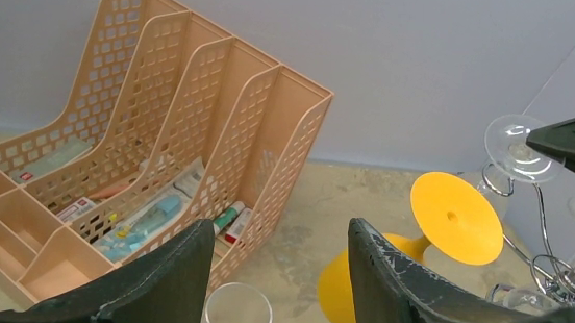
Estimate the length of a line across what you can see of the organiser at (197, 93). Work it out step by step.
Physical size: about 40.8 cm
Edges: (22, 304), (249, 44)
Size in the image = sqrt((249 - 22)^2 + (304 - 44)^2) = 345 px
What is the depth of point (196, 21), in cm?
56.9
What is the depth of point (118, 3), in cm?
55.4
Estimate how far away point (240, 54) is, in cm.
55.5
